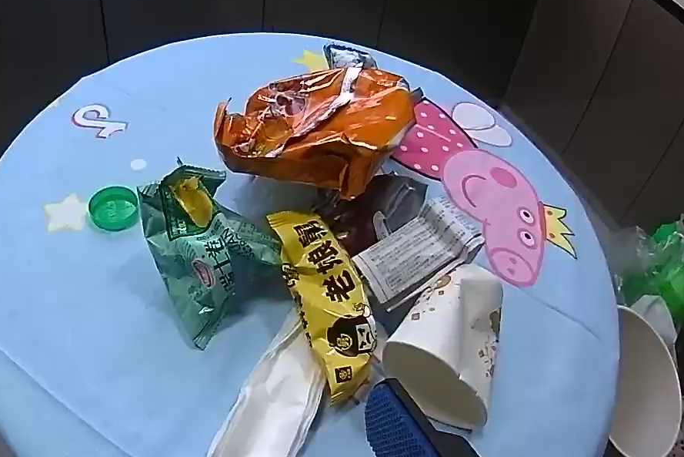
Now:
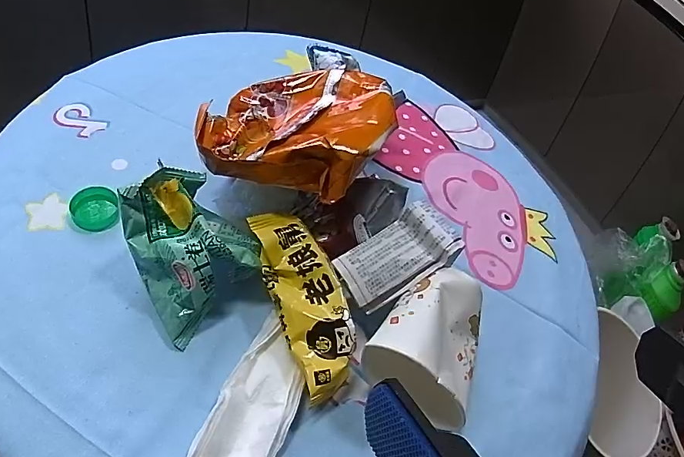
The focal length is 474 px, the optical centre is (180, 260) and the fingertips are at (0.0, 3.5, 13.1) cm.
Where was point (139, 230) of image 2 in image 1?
[159, 228]
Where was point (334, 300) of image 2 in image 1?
[355, 297]
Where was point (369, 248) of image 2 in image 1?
[389, 245]
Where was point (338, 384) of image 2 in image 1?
[359, 381]
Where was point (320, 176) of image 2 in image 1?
[339, 172]
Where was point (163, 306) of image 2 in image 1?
[183, 304]
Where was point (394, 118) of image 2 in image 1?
[412, 115]
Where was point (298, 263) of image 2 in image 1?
[318, 260]
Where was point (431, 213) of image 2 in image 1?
[450, 210]
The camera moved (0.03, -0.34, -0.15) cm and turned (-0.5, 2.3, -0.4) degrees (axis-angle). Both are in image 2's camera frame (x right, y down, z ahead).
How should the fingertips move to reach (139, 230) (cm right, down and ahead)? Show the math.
Same point in image 1: (159, 228)
Lens distortion: small
With the camera's turn undone = (159, 228) rotated by (0.5, -2.3, 0.4) degrees = (140, 224)
Shift in y = 224 - 230 = -6 px, too small to triangulate
Depth by eye ~ 29.1 cm
Right of the camera = (x - centre x) * depth / focal length = (139 - 180) * 29.1 / 474 = -2.5 cm
Down from the camera = (y - centre y) * depth / focal length = (230 - 260) * 29.1 / 474 = -1.8 cm
Offset = (right, down, depth) - fingertips = (-2.5, -1.8, 29.1) - (0.0, 3.5, 13.1) = (-2.5, -5.3, 16.0) cm
Between the fingers? no
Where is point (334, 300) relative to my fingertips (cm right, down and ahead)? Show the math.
Same point in image 1: (355, 297)
Lens distortion: small
With the camera's turn undone = (355, 297) rotated by (0.5, -2.3, 0.4) degrees = (333, 293)
Shift in y = 293 - 300 = -7 px, too small to triangulate
Depth by eye ~ 25.6 cm
Right of the camera ~ 8.7 cm
Down from the camera ~ 2.3 cm
Offset = (right, down, depth) - fingertips = (8.7, 2.3, 25.6) - (0.0, 3.5, 13.1) = (8.7, -1.2, 12.5) cm
Between the fingers? no
